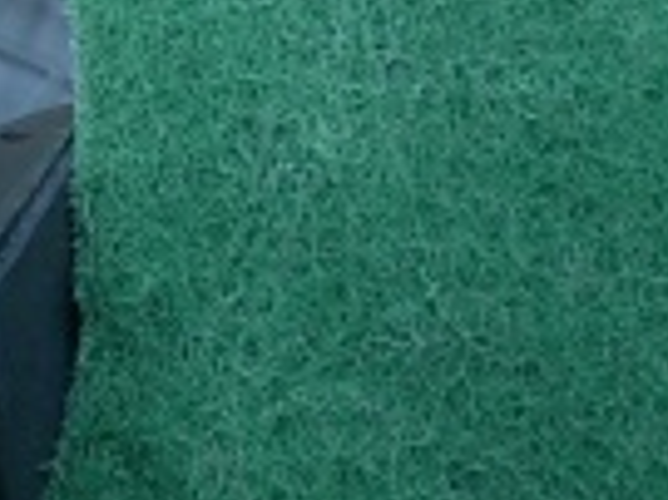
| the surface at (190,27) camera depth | 8.2 cm. |
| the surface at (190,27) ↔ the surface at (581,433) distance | 4.2 cm. |
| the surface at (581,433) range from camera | 7.9 cm. |
